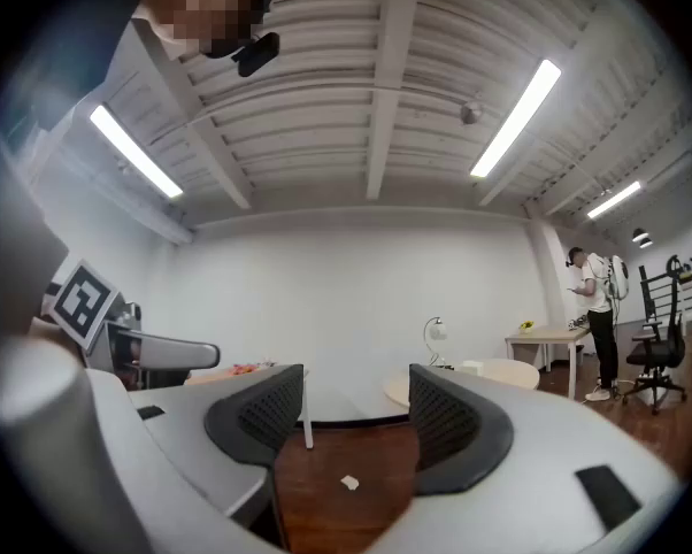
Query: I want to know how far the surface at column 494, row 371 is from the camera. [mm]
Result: Around 787 millimetres
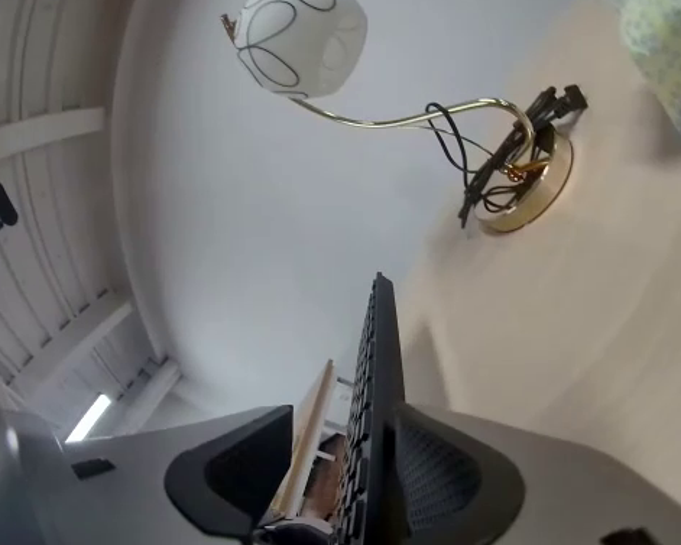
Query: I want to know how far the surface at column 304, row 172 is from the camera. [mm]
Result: Around 957 millimetres
